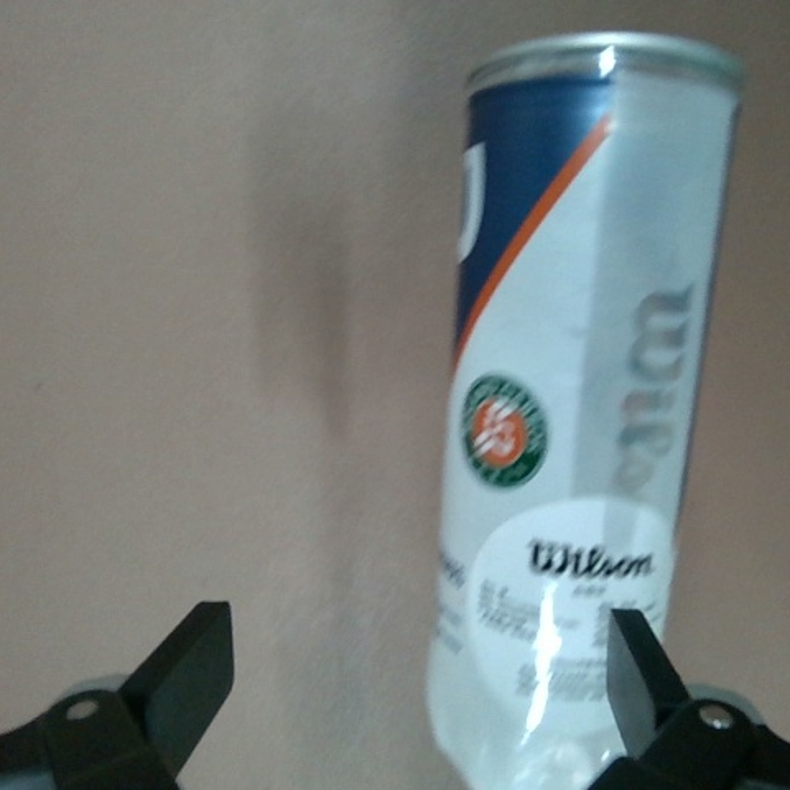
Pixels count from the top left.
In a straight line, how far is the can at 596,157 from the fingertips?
12.7 cm.

